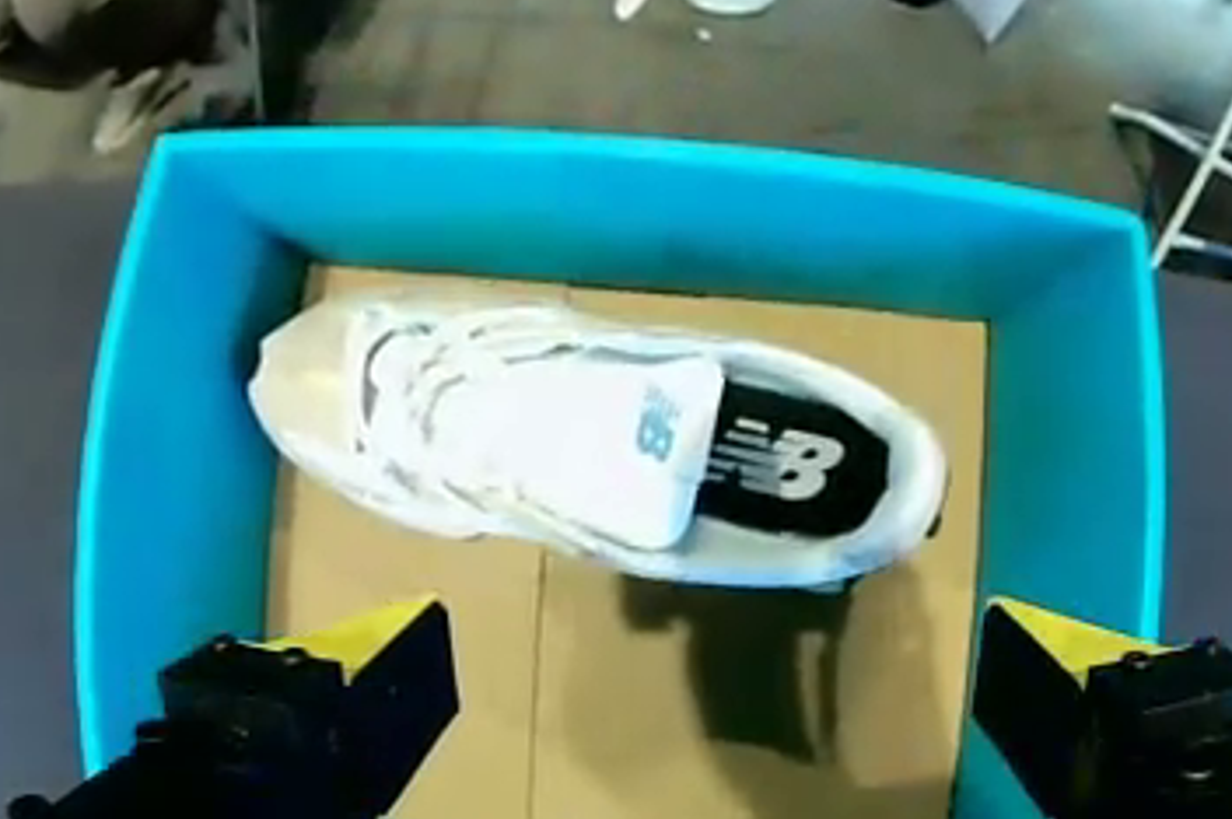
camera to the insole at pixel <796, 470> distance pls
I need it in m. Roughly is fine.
0.30 m
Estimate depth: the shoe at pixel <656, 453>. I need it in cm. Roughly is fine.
23 cm
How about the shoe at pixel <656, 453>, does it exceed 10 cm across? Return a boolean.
false
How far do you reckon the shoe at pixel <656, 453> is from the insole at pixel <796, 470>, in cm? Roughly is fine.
8 cm
